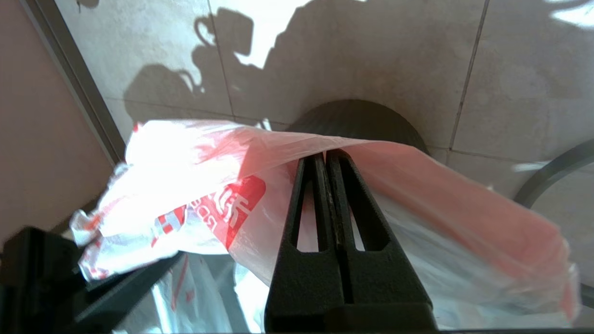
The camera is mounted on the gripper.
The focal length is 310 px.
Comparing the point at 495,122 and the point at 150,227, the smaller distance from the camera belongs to the point at 150,227.
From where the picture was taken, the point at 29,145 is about 20.1 in away.
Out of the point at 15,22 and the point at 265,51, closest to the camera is the point at 265,51.
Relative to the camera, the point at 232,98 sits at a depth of 18.1 in.
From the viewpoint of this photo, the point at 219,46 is 16.4 in away.
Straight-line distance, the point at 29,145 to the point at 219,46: 14.6 in.
